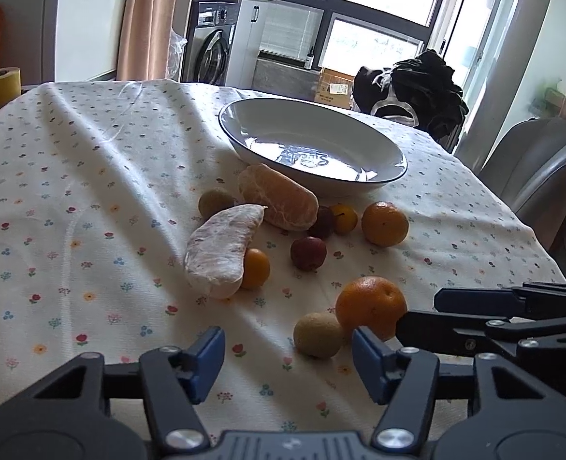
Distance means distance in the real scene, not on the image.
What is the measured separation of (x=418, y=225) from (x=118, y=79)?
1177 millimetres

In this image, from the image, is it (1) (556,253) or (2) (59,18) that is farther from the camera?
(1) (556,253)

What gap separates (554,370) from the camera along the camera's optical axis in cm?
9.4

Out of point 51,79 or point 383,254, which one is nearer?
point 383,254

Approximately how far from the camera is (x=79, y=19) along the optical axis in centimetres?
79.3

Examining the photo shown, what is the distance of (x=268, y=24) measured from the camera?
262.0 centimetres

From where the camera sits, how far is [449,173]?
1.602 feet

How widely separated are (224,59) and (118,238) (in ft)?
6.648

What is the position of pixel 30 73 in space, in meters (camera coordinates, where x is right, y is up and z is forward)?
(-0.729, 0.463, 0.775)

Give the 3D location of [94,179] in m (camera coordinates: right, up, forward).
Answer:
(-0.162, 0.045, 0.277)

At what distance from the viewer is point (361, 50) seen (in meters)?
2.626

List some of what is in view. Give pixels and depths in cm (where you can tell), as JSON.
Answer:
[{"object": "grey chair", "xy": [536, 163]}, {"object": "small tan fruit", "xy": [317, 335], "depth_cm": 19.0}, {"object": "red fruit", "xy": [308, 253], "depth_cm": 24.6}, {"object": "pale wedge", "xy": [222, 250], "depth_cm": 21.1}]

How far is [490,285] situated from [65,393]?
0.333 metres

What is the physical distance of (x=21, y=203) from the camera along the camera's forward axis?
0.767 feet

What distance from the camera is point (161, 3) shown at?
1066 mm

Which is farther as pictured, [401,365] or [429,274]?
[429,274]

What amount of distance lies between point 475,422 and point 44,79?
44.64 inches

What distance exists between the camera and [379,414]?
0.172 metres
